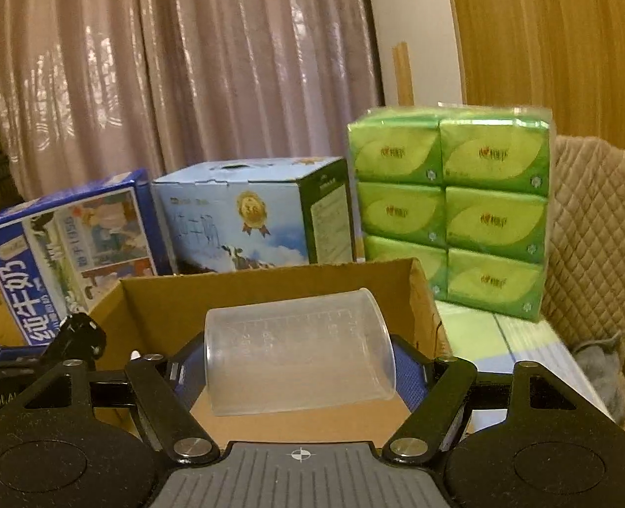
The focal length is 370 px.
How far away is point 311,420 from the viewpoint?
0.332m

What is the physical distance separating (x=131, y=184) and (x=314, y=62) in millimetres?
1007

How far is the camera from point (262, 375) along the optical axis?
0.118 metres

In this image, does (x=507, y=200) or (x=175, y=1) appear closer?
(x=507, y=200)

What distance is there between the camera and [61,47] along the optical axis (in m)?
1.145

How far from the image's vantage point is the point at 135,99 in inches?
50.49

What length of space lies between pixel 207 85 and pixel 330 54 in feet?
1.571

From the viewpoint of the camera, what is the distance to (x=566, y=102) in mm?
500

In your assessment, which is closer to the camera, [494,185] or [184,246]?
[494,185]

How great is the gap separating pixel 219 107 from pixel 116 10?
2.168 ft

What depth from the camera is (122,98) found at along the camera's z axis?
1.281 m

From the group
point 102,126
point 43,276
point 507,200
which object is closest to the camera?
point 507,200

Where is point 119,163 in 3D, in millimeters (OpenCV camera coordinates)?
(-819, -384, 1385)

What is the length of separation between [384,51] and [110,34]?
109.6 centimetres

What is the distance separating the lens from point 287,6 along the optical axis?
3.654 feet

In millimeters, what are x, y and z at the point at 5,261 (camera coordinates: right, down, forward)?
(-448, 12, 401)

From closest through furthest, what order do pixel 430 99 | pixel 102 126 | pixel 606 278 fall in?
1. pixel 606 278
2. pixel 430 99
3. pixel 102 126

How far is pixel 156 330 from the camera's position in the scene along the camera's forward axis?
0.408 m

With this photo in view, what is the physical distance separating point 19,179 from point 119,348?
1744 mm

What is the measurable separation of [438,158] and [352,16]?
3.429 ft

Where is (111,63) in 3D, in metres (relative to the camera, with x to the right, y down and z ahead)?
(-0.823, -0.786, 1.210)

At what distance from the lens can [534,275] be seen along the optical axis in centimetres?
38.2
